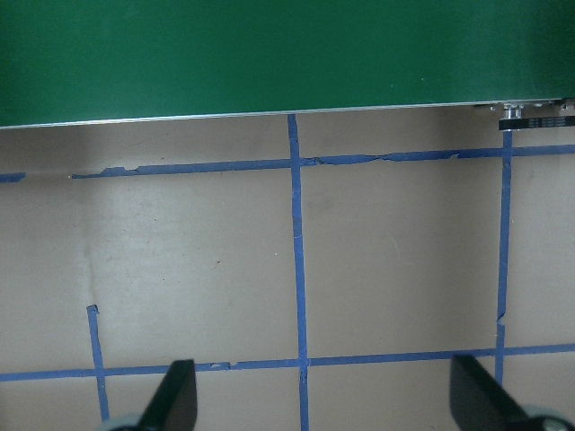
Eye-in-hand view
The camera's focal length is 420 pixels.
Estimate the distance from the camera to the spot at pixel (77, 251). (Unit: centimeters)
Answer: 48.2
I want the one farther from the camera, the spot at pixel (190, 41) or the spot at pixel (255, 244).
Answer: spot at pixel (255, 244)
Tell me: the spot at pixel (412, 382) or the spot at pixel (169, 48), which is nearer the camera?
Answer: spot at pixel (169, 48)
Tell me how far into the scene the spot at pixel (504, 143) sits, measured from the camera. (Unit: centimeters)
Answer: 46.9
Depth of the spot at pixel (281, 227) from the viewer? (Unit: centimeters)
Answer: 48.1
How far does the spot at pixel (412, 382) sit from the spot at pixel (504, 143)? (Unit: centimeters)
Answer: 30.6
